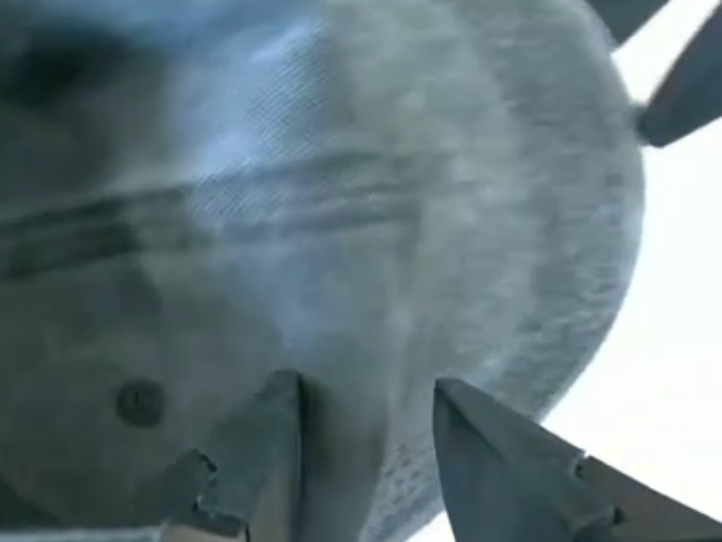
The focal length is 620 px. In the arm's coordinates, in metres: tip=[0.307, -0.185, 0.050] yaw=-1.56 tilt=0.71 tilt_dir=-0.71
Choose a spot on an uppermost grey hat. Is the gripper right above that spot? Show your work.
Uppermost grey hat: pixel (247, 161)
Going straight down, the gripper lands at: (349, 402)
Error right in the picture ≈ -0.014 m
Error up in the picture ≈ 0.051 m
Picture right, in the arm's axes = (cos(yaw), sin(yaw)) = (cos(-1.56), sin(-1.56)) = (0.011, -1.000)
Picture up, in the arm's axes = (-sin(yaw), cos(yaw)) = (1.000, 0.011)
Move = error right · picture right + error up · picture up = -0.014 · (0.011, -1.000) + 0.051 · (1.000, 0.011) = (0.051, 0.015) m
Goal = tip + move = (0.307, -0.185) + (0.051, 0.015) = (0.358, -0.170) m
Length of the move = √(0.051² + 0.015²) = 0.053 m
Lined up (within 0.02 m)? 0.053 ≥ 0.02, so no
